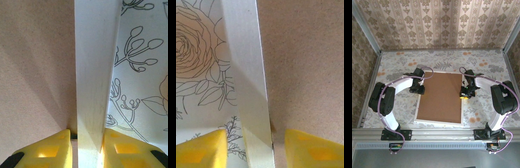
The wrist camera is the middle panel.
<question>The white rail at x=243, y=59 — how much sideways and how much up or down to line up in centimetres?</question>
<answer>Adjust 0.7 cm left and 4.2 cm up.</answer>
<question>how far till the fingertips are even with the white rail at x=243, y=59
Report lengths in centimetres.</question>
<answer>The white rail at x=243, y=59: 1.2 cm.</answer>
